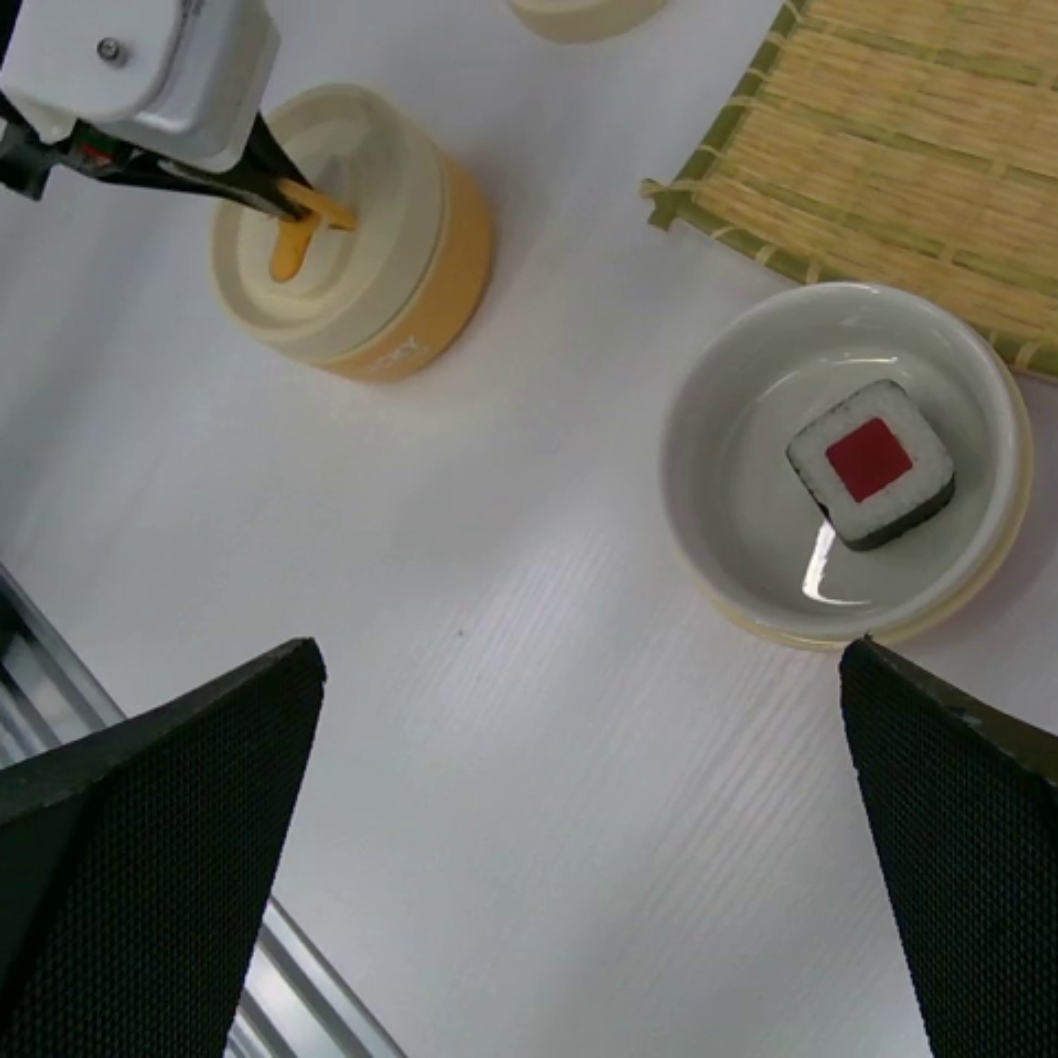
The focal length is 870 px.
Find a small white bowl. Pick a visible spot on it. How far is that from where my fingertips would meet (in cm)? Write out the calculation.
Where the fingertips would meet: pixel (575, 654), depth ≈ 14.9 cm
Small white bowl: pixel (765, 556), depth ≈ 30.5 cm
Ahead = object depth − fingertip depth = 30.5 − 14.9 = 15.6 cm
Right of the fingertips ≈ 6.3 cm
Down from the fingertips ≈ -1.3 cm
Straight-line distance = √(ahead² + right² + down²) = √(15.6² + 6.3² + (-1.3)²) = 16.9 cm
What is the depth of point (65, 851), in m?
0.08
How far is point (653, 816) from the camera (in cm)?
32.3
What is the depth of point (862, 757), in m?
0.14
